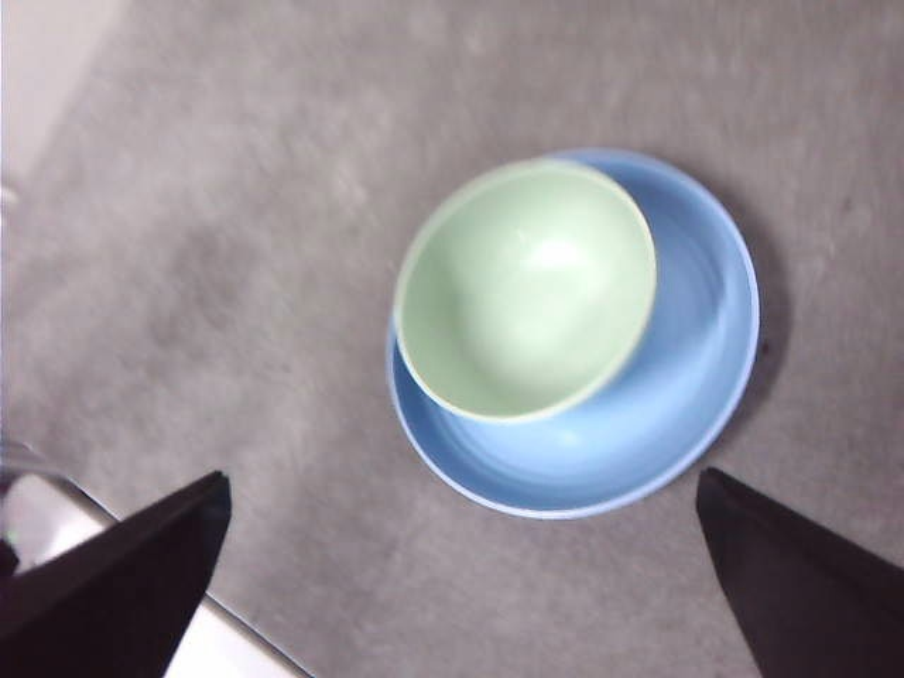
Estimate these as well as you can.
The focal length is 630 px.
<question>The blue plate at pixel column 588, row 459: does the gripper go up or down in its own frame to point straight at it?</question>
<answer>Move the gripper down.</answer>
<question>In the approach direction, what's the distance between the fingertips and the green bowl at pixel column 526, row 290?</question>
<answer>247 millimetres or so.</answer>
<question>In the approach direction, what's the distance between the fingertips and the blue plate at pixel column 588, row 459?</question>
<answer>173 millimetres or so.</answer>
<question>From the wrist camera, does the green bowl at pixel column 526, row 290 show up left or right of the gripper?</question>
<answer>Right, no doubt.</answer>
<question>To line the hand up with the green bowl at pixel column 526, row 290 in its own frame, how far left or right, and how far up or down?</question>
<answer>Shift 36 millimetres to the right and 35 millimetres down.</answer>
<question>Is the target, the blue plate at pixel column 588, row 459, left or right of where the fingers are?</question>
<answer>For the blue plate at pixel column 588, row 459, it's right.</answer>
